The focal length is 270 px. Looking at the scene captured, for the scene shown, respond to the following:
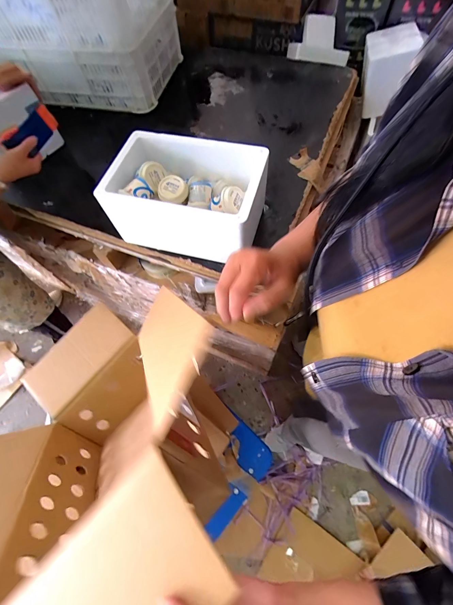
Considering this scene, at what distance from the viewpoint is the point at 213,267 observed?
66.8 cm

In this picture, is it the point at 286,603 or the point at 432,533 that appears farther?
the point at 286,603

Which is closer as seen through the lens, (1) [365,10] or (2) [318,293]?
(2) [318,293]

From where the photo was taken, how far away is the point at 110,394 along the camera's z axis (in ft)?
2.448

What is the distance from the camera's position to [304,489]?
1.112 m

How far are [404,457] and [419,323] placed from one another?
10.3 cm

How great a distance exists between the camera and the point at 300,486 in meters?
1.119

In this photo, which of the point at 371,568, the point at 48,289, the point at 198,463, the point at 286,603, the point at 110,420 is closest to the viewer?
the point at 286,603

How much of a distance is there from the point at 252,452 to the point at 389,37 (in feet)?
5.203

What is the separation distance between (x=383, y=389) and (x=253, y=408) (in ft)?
3.764

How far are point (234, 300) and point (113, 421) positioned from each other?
2.103 ft

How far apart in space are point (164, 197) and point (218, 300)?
404 mm

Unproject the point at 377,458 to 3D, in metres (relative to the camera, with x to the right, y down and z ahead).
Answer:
(0.129, 0.133, 0.230)

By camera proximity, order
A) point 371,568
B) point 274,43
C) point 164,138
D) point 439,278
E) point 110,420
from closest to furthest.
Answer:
1. point 439,278
2. point 164,138
3. point 110,420
4. point 371,568
5. point 274,43

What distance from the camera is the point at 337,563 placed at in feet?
3.310

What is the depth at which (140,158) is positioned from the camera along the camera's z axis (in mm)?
644

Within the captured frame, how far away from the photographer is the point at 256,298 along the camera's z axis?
1.049ft

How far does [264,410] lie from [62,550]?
1043mm

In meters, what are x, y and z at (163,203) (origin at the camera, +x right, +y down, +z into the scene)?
(-0.131, -0.205, 0.563)

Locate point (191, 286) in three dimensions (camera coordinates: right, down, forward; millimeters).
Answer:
(-100, -47, 784)

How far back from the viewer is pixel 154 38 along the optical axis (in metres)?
0.857

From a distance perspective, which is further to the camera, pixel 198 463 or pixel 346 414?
pixel 198 463

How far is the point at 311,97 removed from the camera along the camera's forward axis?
0.946 metres
